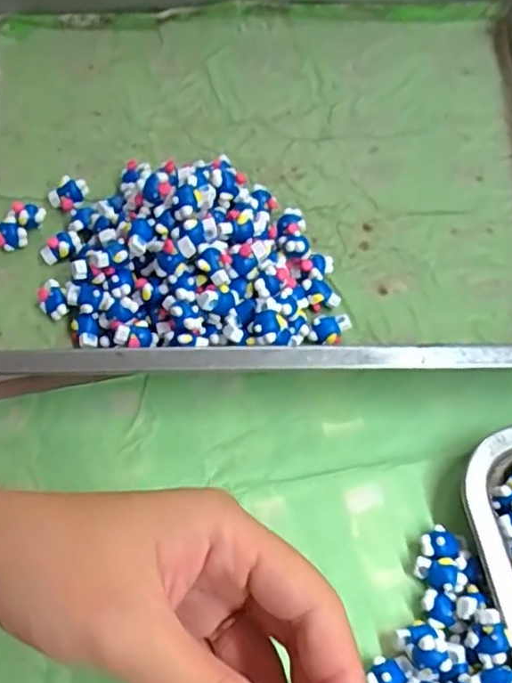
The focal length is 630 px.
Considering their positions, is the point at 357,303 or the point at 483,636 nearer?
the point at 483,636

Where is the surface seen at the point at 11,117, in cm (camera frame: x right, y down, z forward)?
(-15.0, -13.1, 39.4)

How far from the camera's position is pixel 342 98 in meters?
0.42

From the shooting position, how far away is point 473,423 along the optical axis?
33.7 centimetres

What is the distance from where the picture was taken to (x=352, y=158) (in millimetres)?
403

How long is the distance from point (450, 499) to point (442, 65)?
0.870ft

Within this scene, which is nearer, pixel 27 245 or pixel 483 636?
pixel 483 636

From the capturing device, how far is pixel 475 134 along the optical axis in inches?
16.63

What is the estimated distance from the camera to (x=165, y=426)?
0.32m

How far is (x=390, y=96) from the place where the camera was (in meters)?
0.42

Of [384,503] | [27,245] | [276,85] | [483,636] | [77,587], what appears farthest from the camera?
[276,85]

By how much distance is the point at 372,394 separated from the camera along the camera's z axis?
34.1 centimetres

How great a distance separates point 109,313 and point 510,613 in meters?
0.23

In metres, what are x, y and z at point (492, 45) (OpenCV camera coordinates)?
(0.135, -0.168, 0.443)

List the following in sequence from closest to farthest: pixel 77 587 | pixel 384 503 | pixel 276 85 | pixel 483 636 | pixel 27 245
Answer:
pixel 77 587, pixel 483 636, pixel 384 503, pixel 27 245, pixel 276 85

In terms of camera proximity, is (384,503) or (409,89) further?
(409,89)

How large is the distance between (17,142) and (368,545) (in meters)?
0.31

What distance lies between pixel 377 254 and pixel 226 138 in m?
0.11

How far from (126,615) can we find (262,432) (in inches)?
6.79

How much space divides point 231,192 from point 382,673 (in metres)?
0.25

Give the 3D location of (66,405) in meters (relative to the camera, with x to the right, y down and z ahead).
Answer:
(-0.100, 0.035, 0.319)

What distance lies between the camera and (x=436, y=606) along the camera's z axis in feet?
0.92

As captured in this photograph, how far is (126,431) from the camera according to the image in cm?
31.3
